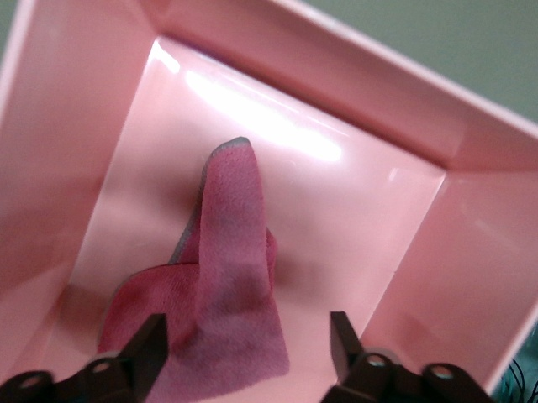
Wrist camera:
The gripper tips — how far from the fuzzy magenta-pink cloth at x=227, y=286? Round it.
2 centimetres.

